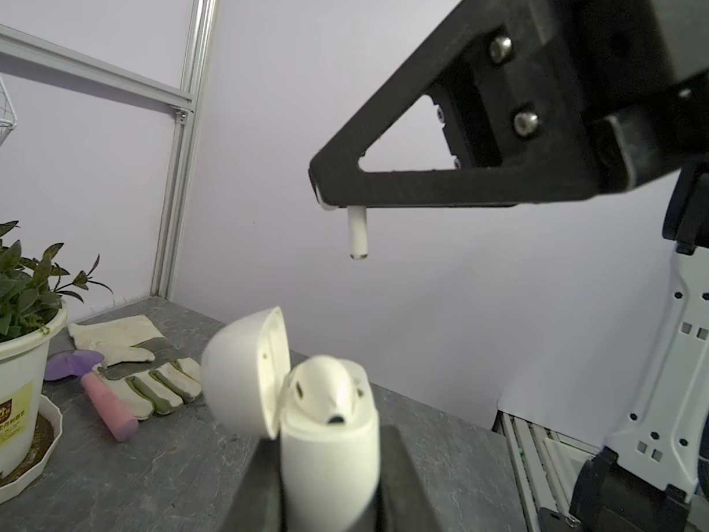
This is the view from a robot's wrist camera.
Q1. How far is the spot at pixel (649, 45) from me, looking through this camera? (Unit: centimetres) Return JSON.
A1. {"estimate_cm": 8.4}

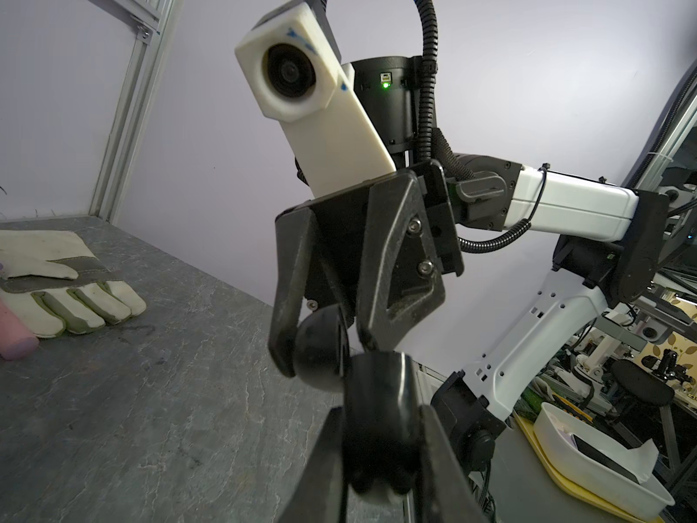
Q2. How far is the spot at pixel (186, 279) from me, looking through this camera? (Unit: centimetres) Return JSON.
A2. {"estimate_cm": 59.7}

